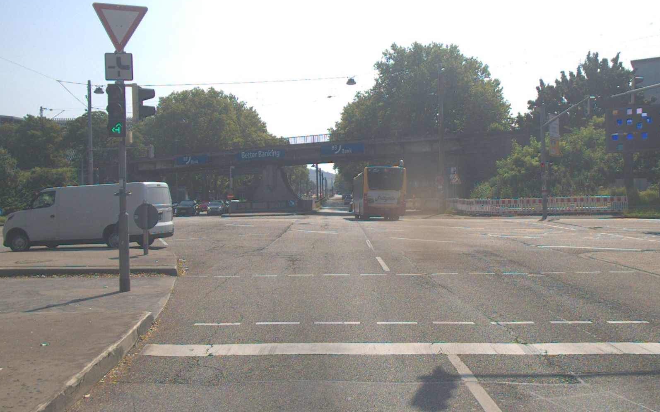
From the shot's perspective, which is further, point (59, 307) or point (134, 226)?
point (134, 226)

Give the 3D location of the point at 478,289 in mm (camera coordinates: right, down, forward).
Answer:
(2443, 1314, 10941)

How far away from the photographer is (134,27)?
35.2ft

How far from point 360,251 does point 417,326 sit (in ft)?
35.2

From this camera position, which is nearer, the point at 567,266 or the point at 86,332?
the point at 86,332

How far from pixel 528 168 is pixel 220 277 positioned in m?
38.7

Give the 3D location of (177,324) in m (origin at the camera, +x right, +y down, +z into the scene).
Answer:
(-1.79, 1.33, 7.95)

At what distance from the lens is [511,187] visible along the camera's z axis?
154 feet

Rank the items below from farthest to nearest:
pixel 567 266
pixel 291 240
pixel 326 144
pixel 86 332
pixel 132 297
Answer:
pixel 326 144 > pixel 291 240 > pixel 567 266 > pixel 132 297 > pixel 86 332

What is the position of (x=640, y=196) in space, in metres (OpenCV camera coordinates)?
(18.88, -0.55, 40.12)

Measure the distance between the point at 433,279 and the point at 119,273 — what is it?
19.7 feet

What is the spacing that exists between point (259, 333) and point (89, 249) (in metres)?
12.7

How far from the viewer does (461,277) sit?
1236 cm

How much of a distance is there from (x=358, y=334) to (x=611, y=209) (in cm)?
3627

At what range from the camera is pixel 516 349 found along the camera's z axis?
6.81 m

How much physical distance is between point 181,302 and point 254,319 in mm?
1909

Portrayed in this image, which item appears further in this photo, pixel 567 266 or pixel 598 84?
pixel 598 84

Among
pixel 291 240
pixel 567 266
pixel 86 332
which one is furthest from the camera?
pixel 291 240

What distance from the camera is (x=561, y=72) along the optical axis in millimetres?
74654

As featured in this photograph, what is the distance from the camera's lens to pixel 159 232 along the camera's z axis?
19.7 meters

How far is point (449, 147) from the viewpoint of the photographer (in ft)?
195

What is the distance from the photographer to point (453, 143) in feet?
194

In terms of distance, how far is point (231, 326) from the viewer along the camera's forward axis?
794 centimetres
